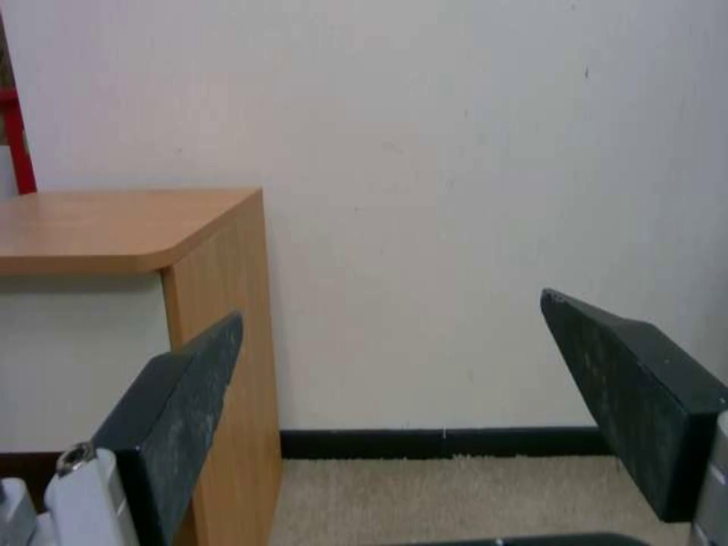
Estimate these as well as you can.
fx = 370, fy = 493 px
1. Estimate the distance that separates point <406, 32> and point <190, 237>.
A) 91 millimeters
B) 942 millimeters
C) 432 millimeters
D) 198 millimeters
C
2. Estimate the distance from the camera to point <594, 461>.
A) 1194 millimeters
B) 799 millimeters
B
3. depth of point <3, 249>
A) 201 millimeters
B) 581 millimeters
C) 342 millimeters
C
